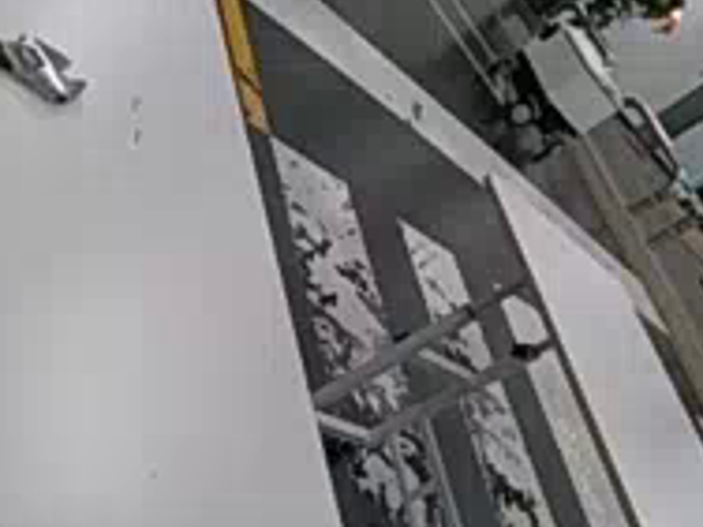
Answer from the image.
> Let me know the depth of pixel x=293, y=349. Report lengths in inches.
~24 in
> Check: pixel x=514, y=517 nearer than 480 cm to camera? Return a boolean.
true
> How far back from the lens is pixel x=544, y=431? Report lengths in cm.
~319 cm
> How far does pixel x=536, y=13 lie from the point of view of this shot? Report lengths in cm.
~830 cm
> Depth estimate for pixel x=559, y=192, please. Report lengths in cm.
~598 cm
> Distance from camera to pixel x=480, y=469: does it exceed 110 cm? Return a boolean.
true
